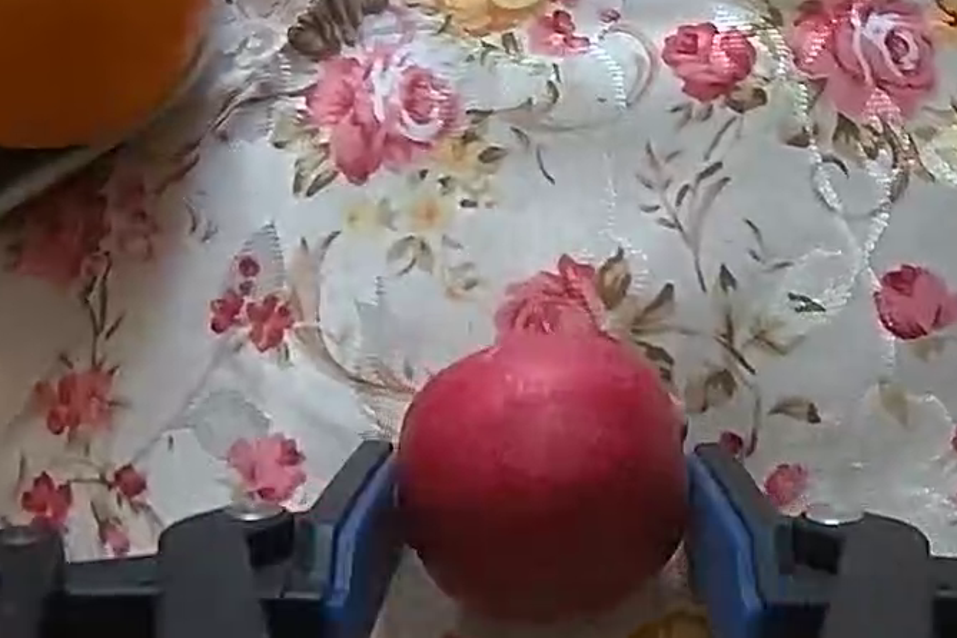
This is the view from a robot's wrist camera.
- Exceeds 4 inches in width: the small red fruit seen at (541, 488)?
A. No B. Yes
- A
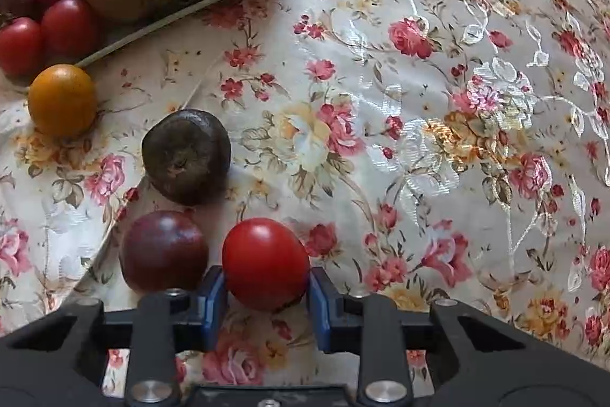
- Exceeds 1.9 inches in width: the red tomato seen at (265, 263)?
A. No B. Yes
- A
